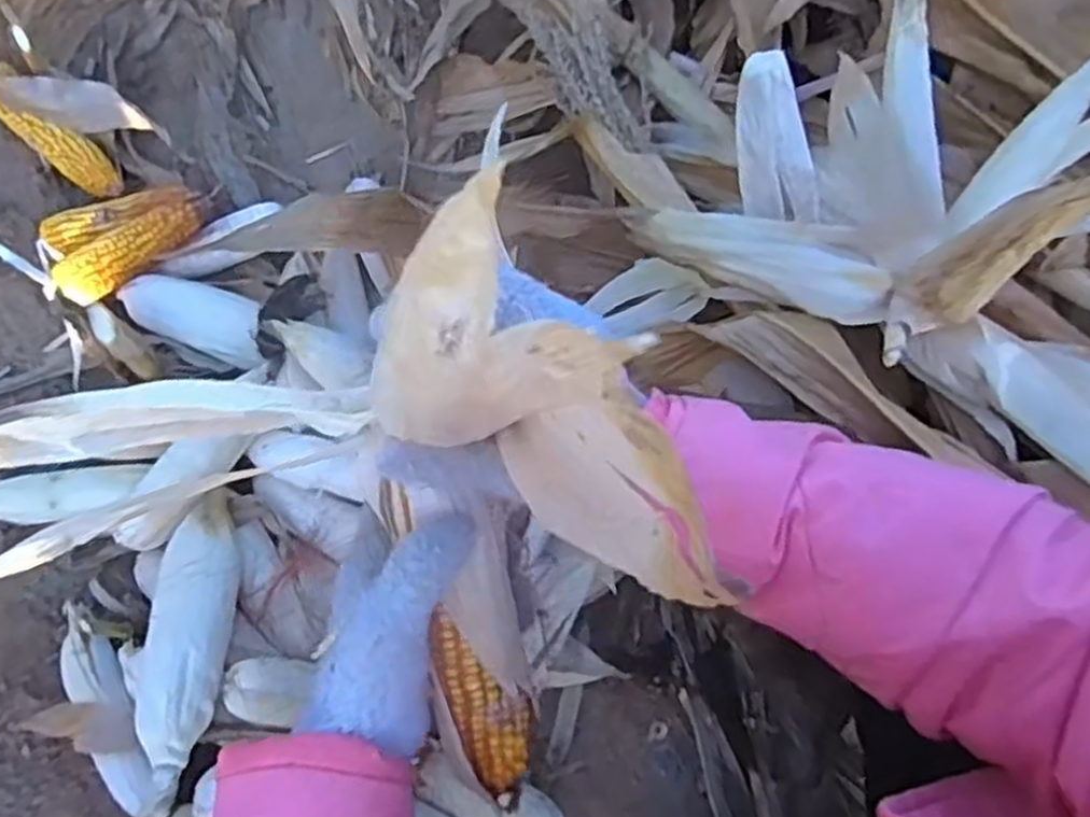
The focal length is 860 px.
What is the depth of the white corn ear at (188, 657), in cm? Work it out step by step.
Edge pixels: (223, 490), (163, 786)
Actual size ≈ 25.6 cm
Apparent size = sqrt((223 - 163)^2 + (786 - 490)^2) = 302 px
Depth = focal length * actual size / apparent size = 860 * 25.6 / 302 = 72.9 cm
